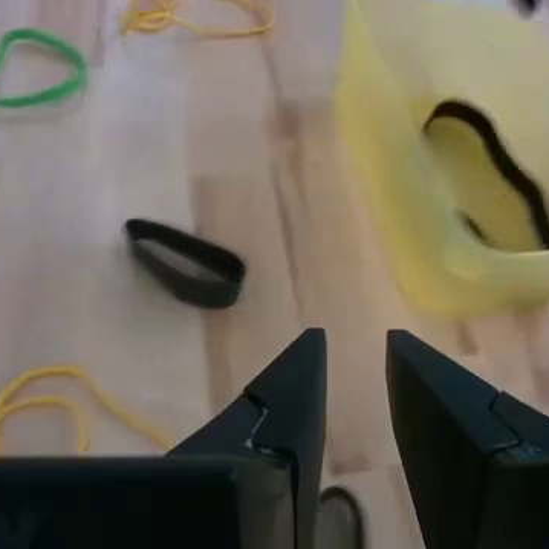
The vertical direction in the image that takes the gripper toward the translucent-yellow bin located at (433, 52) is up.
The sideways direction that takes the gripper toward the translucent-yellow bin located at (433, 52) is right.
